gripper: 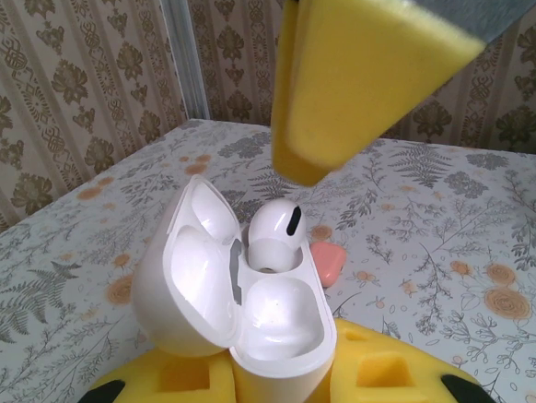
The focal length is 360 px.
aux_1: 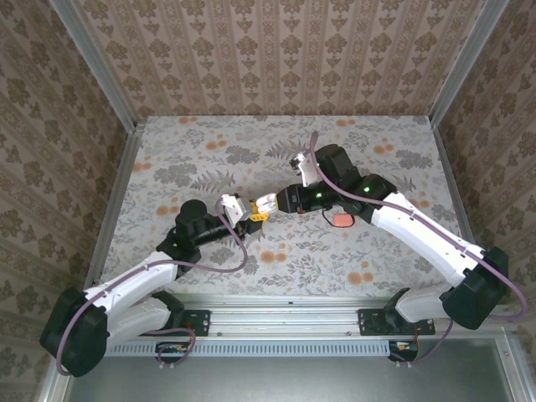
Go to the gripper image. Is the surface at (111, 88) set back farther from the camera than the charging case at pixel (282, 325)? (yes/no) Yes
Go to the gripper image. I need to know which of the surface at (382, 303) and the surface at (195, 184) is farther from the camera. The surface at (382, 303) is farther.
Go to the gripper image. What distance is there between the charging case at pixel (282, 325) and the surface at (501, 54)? About 26.6 in, straight-line.
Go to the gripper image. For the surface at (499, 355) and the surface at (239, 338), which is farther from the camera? The more distant is the surface at (499, 355).
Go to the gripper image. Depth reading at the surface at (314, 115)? The depth is 3.0 in.
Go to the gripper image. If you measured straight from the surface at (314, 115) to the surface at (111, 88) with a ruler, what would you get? approx 28.0 in
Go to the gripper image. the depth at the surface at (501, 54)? It's about 22.5 in away.
